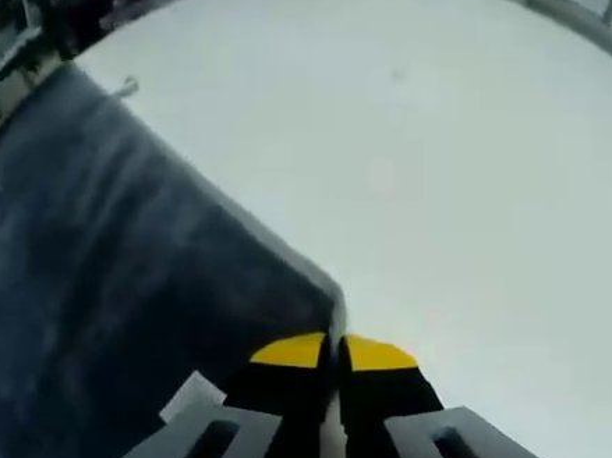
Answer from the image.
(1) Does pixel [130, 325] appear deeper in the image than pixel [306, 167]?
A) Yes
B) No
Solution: B
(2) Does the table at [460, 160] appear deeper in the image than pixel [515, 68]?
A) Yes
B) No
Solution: B
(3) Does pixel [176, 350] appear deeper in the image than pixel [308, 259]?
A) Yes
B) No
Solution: B
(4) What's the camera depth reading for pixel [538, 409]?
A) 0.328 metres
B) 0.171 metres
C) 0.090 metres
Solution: C
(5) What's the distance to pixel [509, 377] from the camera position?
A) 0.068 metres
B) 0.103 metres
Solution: B
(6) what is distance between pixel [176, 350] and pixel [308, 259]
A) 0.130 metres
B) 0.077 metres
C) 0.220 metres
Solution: B
